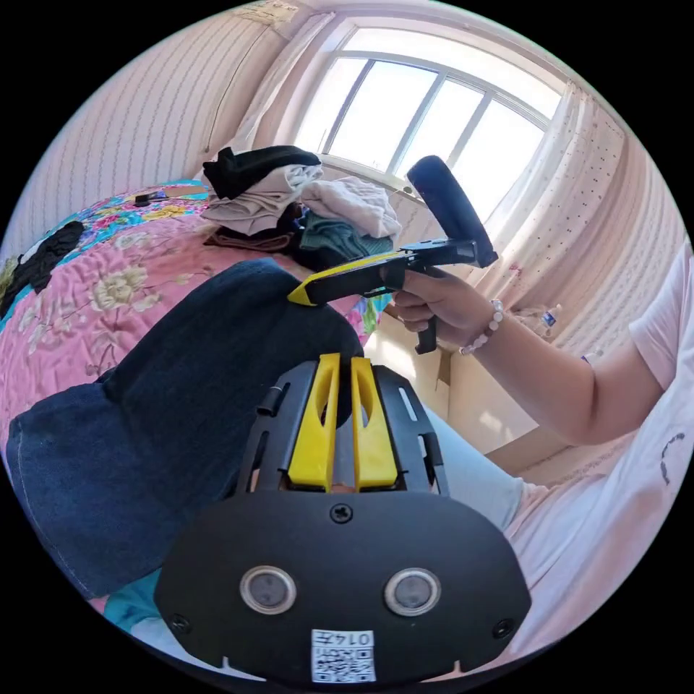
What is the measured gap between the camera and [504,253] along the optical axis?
3.817 ft

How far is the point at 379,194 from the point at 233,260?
1.942ft

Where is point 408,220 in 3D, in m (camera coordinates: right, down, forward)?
(0.497, -1.119, 1.453)

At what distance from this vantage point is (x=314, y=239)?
566 mm

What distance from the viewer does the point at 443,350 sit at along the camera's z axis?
200.0cm

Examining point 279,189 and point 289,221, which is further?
point 289,221

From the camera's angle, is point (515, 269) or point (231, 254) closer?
point (231, 254)

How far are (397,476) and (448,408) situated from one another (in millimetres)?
1668

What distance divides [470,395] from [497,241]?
1169 mm

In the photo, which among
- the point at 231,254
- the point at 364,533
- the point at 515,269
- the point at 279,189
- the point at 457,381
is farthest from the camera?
the point at 457,381

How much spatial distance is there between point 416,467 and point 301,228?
30.21 inches

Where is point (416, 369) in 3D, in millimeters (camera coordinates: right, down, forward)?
(554, 135, 1643)

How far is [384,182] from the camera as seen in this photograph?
55.89 inches

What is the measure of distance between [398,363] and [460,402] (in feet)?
1.896

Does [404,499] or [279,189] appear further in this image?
[279,189]

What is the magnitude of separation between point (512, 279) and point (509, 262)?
13.2 centimetres

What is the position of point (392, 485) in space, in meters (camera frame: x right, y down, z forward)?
(0.015, 0.045, 0.061)

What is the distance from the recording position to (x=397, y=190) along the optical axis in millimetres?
1329

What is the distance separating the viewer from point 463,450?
266 mm

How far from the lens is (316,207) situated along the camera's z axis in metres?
0.538

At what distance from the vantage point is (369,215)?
516 mm

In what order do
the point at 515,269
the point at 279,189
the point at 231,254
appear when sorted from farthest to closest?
the point at 515,269 > the point at 231,254 > the point at 279,189

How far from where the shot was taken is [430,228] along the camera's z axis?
1436mm
